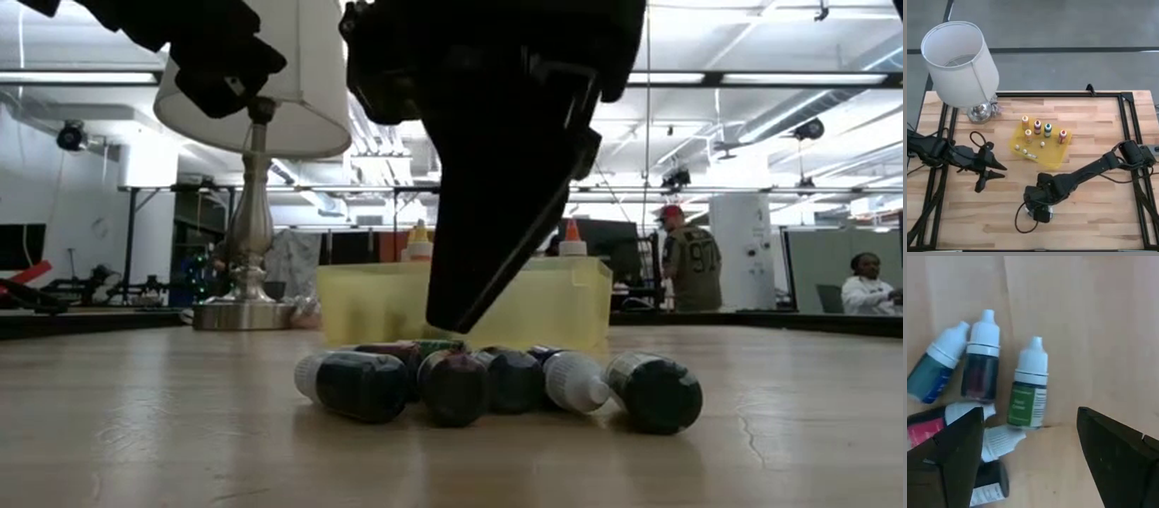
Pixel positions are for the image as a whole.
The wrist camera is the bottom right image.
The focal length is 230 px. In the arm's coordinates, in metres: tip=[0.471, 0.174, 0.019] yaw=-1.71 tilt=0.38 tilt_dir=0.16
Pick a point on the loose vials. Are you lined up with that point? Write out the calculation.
Loose vials: pixel (981, 389)
Going straight down, the gripper lands at: (1035, 417)
Error right in the picture ~ -0.028 m
Error up in the picture ~ 0.013 m
Picture right, in the arm's axes = (cos(yaw), sin(yaw)) = (cos(-1.71), sin(-1.71)) = (-0.139, -0.990)
Picture up, in the arm's axes = (-sin(yaw), cos(yaw)) = (0.990, -0.139)
Move = error right * picture right + error up * picture up = -0.028 * (-0.139, -0.990) + 0.013 * (0.990, -0.139) = (0.017, 0.026) m
Goal = tip + move = (0.471, 0.174) + (0.017, 0.026) = (0.488, 0.200) m
Length of the move = sqrt(0.017**2 + 0.026**2) = 0.031 m
Lined up (within 0.02 m)? 0.031 >= 0.02, so no
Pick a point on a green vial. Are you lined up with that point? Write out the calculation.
Green vial: pixel (1025, 392)
Going straight down, the gripper lands at: (1035, 417)
Error right in the picture ~ -0.005 m
Error up in the picture ~ 0.012 m
Picture right, in the arm's axes = (cos(yaw), sin(yaw)) = (cos(-1.71), sin(-1.71)) = (-0.139, -0.990)
Picture up, in the arm's axes = (-sin(yaw), cos(yaw)) = (0.990, -0.139)
Move = error right * picture right + error up * picture up = -0.005 * (-0.139, -0.990) + 0.012 * (0.990, -0.139) = (0.013, 0.003) m
Goal = tip + move = (0.471, 0.174) + (0.013, 0.003) = (0.484, 0.177) m
Length of the move = sqrt(0.013**2 + 0.003**2) = 0.013 m
Lined up (within 0.02 m)? 0.013 < 0.02, so yes
